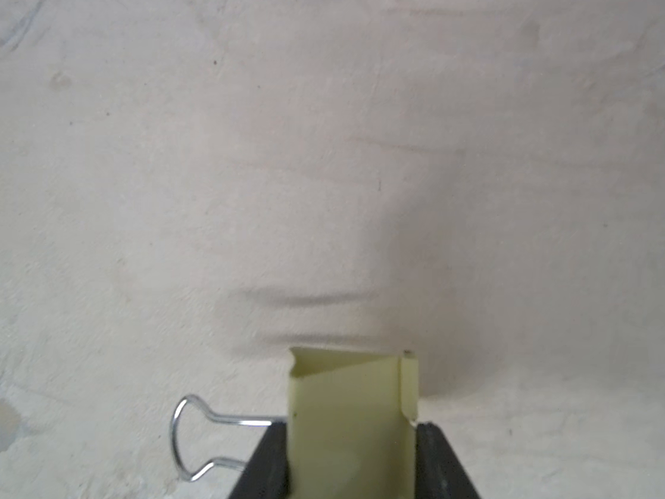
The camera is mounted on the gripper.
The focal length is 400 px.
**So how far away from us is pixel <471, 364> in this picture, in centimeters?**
13.2 cm.

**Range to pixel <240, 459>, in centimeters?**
14.9 cm.

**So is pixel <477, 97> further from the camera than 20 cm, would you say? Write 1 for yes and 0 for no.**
0

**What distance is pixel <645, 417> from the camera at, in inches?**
Roughly 4.7 in.

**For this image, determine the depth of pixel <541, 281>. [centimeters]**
Pixel <541, 281> sits about 12.7 cm away.

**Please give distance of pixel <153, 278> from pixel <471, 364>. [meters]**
~0.119 m

